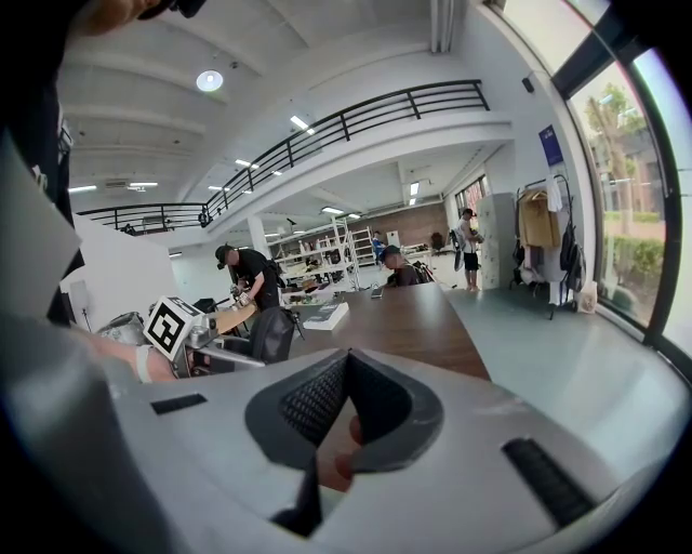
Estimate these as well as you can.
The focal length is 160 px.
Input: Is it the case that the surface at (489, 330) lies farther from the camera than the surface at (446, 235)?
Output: no
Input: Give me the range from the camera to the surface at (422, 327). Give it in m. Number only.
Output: 0.68
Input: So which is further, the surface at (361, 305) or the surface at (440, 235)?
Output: surface at (440, 235)
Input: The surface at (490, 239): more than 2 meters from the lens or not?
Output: yes
